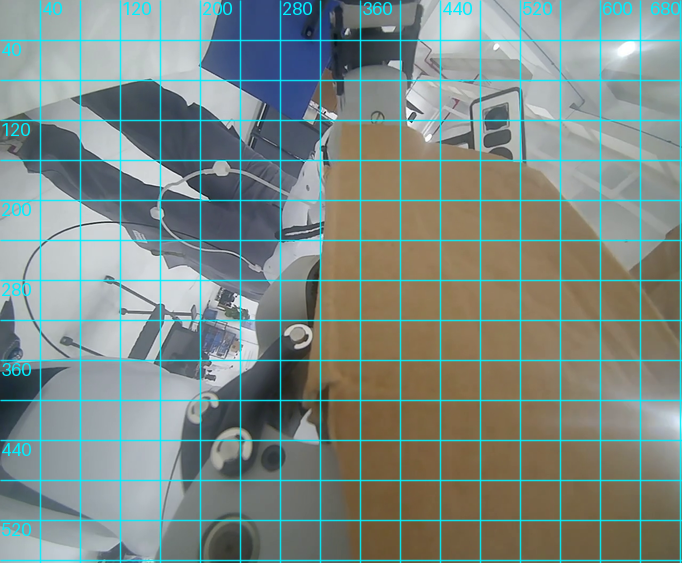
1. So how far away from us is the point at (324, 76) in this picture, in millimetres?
618 millimeters
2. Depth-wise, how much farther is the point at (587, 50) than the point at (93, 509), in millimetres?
3792 millimeters
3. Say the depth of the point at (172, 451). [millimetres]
291 millimeters
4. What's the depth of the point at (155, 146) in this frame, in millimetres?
757 millimeters
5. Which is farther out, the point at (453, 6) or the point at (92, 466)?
the point at (453, 6)
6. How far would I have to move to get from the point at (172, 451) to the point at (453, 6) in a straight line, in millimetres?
8186 millimeters
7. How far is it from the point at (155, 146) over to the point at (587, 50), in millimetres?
7331 millimeters
